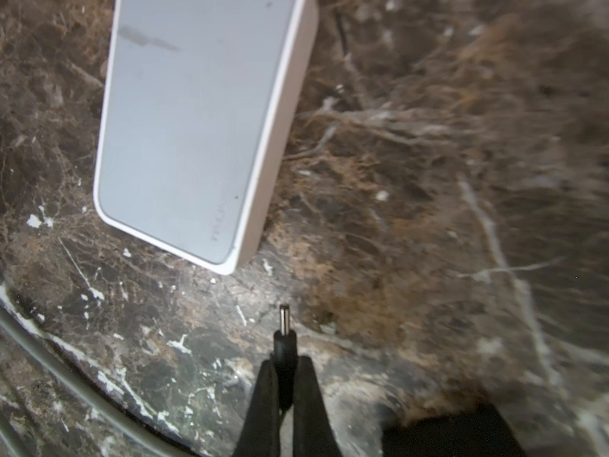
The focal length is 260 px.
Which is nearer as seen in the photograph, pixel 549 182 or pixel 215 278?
pixel 549 182

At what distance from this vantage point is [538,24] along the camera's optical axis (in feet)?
0.28

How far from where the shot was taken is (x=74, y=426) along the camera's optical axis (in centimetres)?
16.1

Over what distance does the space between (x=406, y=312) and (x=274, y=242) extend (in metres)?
0.06

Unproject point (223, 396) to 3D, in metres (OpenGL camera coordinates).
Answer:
(-0.043, -0.082, -0.132)

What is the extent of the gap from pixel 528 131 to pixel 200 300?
0.15 metres

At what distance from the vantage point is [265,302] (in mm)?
119

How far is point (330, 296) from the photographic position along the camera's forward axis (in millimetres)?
113

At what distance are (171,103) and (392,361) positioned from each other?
13.2 cm

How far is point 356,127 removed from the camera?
100mm

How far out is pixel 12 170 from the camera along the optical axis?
0.14 m

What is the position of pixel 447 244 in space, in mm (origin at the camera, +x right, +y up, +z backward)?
(54, -6, -101)

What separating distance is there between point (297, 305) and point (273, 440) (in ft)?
0.19

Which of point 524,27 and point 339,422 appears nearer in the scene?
point 524,27

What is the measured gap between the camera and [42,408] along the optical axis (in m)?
0.17

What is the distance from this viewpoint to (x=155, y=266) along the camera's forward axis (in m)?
0.13

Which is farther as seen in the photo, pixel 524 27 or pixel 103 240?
pixel 103 240

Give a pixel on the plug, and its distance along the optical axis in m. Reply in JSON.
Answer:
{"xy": [285, 336], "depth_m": 0.088}
